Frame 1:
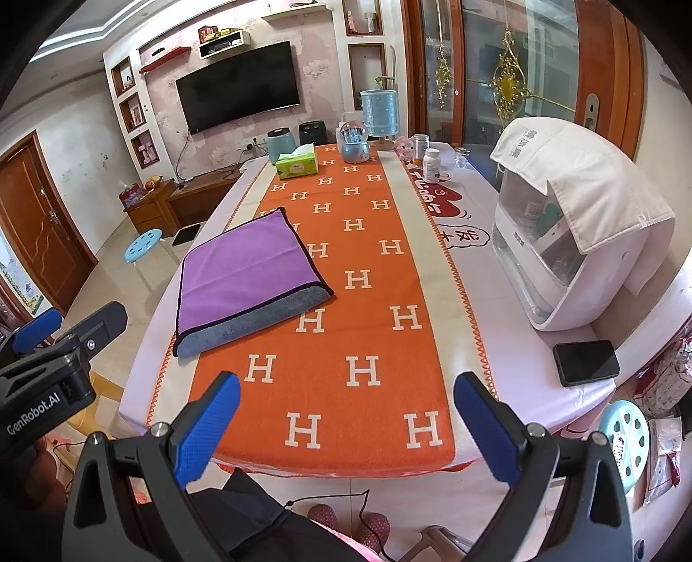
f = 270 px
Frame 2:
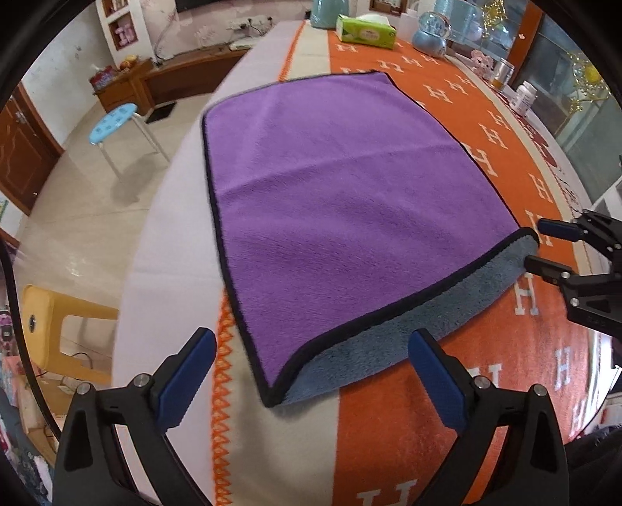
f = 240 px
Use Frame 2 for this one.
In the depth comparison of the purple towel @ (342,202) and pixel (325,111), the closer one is the purple towel @ (342,202).
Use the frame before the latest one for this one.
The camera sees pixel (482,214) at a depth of 59.2cm.
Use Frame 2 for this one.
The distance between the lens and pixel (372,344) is 12.8cm.
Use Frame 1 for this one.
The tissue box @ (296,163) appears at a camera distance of 78.9cm.
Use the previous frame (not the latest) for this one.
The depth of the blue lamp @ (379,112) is 81.6cm.
